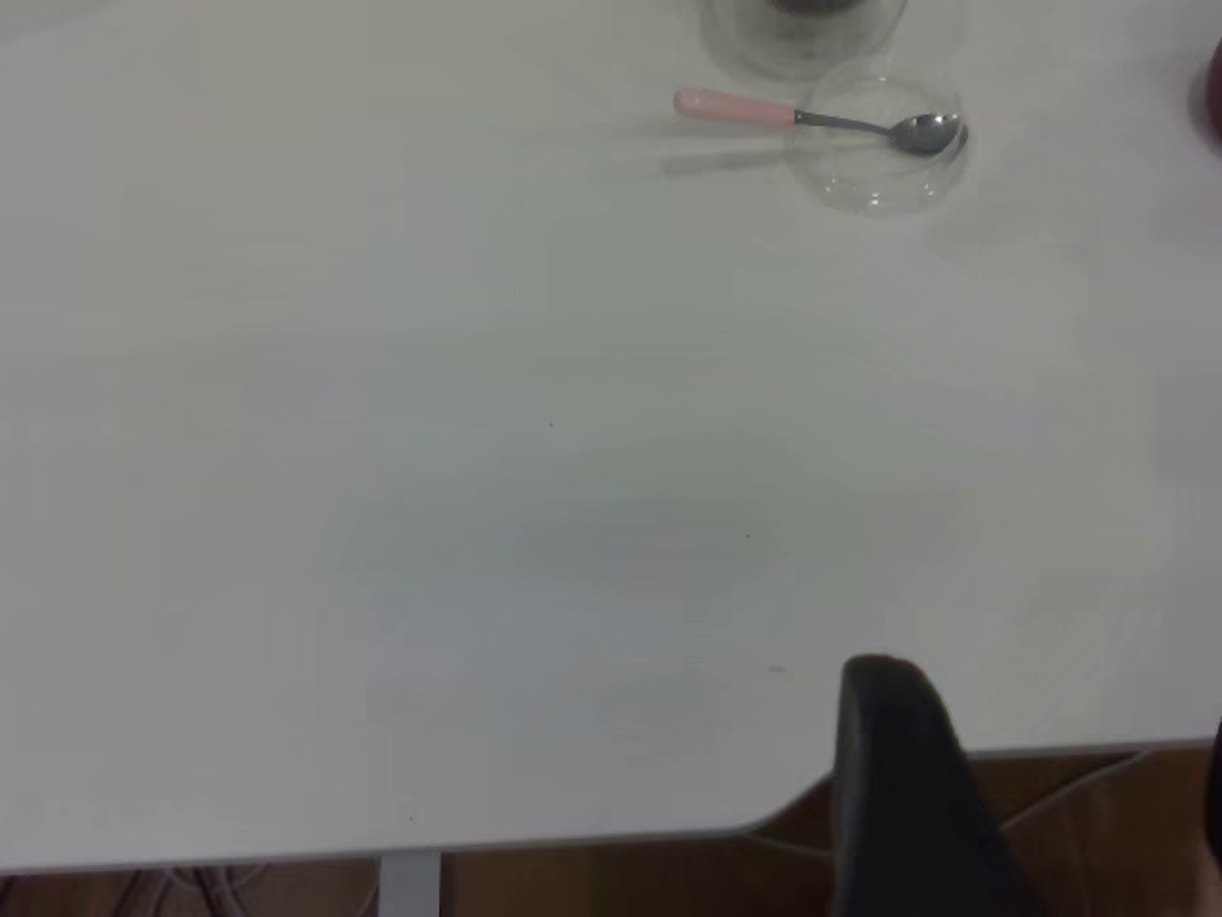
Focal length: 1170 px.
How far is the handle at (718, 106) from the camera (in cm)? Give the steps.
True size ≈ 6.2 cm
Edge pixels: (674, 98), (793, 122)
Size in pixels = √((793 - 674)² + (122 - 98)²) = 121 px
Depth = focal length × true size / size in pixels = 1170 × 6.2 / 121 = 60.0 cm
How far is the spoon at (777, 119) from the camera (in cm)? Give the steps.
True size ≈ 13.9 cm
Edge pixels: (677, 109), (954, 137)
Size in pixels = √((954 - 677)² + (137 - 109)²) = 278 px
Depth = focal length × true size / size in pixels = 1170 × 13.9 / 278 = 58.5 cm
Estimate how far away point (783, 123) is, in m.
0.594
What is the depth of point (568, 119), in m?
0.603
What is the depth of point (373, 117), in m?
0.606
